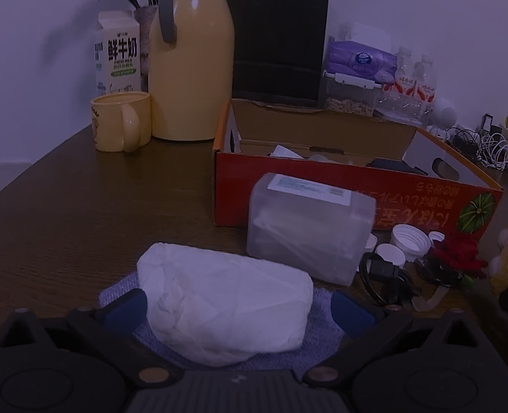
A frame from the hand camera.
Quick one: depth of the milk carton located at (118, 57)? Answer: Roughly 432 millimetres
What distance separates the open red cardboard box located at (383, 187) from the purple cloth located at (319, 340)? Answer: Roughly 146 millimetres
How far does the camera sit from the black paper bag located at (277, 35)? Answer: Roughly 479 millimetres
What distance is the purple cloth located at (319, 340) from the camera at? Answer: Roughly 150 millimetres
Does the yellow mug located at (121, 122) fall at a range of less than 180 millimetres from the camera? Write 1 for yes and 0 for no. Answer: 0
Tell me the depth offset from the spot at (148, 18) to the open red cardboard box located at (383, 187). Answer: Roughly -198 millimetres
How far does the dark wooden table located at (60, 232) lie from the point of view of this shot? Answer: Roughly 227 millimetres
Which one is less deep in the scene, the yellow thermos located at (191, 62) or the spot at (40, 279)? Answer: The spot at (40, 279)
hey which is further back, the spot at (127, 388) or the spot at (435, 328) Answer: The spot at (435, 328)
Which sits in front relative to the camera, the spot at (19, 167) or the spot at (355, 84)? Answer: The spot at (355, 84)
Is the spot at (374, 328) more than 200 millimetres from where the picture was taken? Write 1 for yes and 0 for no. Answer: 0
